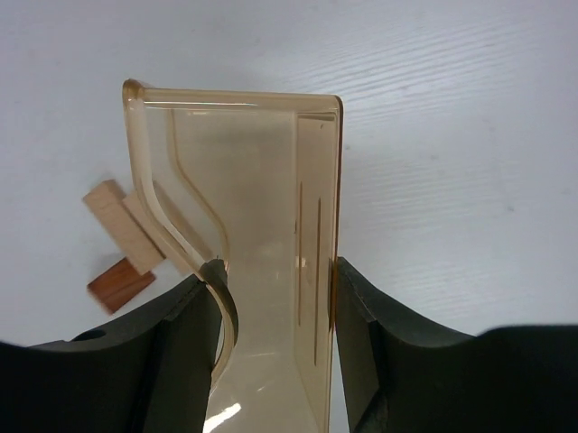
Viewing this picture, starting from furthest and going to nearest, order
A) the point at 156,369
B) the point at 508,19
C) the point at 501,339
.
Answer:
1. the point at 508,19
2. the point at 156,369
3. the point at 501,339

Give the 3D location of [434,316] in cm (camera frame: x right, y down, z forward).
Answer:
(11.2, 7.5, 27.6)

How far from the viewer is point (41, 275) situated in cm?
30.4

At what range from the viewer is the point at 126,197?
276mm

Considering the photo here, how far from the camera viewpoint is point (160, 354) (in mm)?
75

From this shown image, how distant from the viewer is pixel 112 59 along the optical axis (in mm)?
257

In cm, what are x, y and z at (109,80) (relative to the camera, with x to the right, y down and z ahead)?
(-13.3, -10.2, 26.1)

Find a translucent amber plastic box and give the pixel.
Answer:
[245, 180]

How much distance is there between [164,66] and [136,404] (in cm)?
24.6

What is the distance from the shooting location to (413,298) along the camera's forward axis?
275 millimetres

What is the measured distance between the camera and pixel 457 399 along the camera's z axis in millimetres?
43

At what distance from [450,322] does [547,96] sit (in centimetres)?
17.4

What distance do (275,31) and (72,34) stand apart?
14.9 cm

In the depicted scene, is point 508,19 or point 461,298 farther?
point 461,298

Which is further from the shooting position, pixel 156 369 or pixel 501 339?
pixel 156 369

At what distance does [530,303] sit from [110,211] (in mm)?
329

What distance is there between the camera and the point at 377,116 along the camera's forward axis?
24.9cm

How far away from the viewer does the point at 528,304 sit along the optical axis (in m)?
0.267
